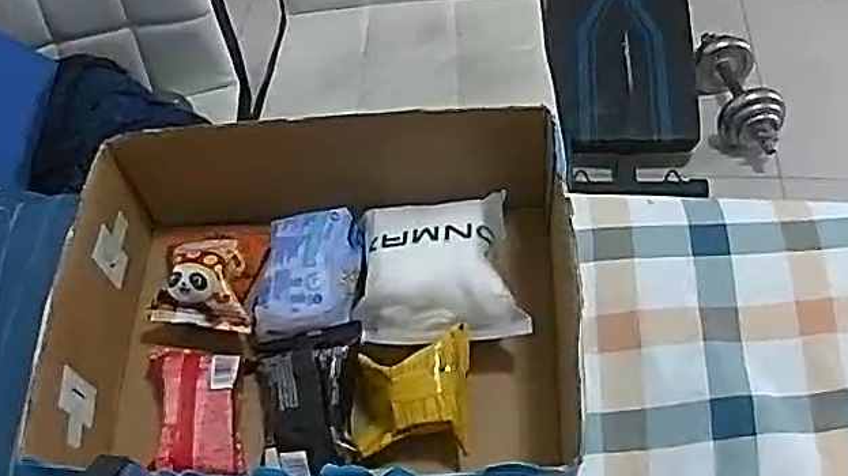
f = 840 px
[request] Moving the cardboard box at x=158, y=188 away from the photo's centre by pushing: which side is the pusher on, right or left?
[reply] right
[request] Suppose the image is mirrored across its horizontal midline. Is the panda packet at x=211, y=274 then left or right of centre?
[reply] left
